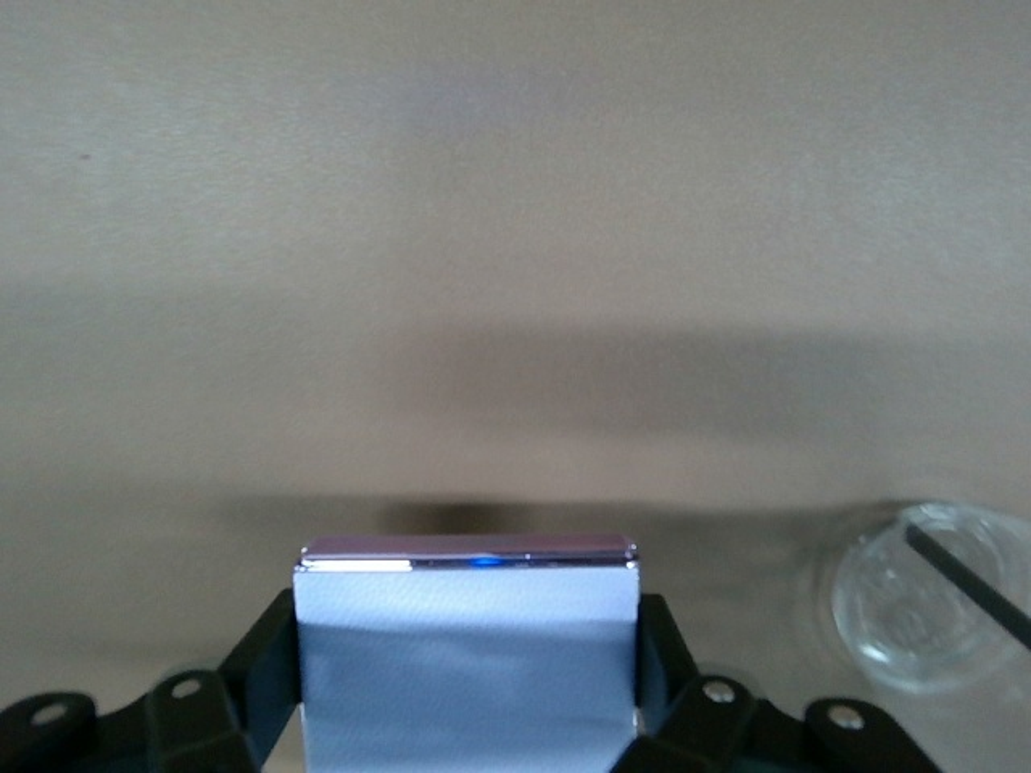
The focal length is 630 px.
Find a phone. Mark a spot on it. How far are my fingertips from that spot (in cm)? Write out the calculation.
Where the fingertips would meet: pixel (478, 615), depth ~ 16.4 cm
Phone: pixel (477, 653), depth ~ 13.3 cm
Forward = object depth - fingertip depth = 13.3 - 16.4 = -3.1 cm
Right of the fingertips ~ 0.2 cm
Down from the fingertips ~ -0.3 cm
Distance = sqrt(forward**2 + right**2 + down**2) = sqrt((-3.1)**2 + 0.2**2 + (-0.3)**2) = 3.1 cm
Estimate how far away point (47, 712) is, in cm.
10.1
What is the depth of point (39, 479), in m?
0.175
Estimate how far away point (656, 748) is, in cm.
8.9
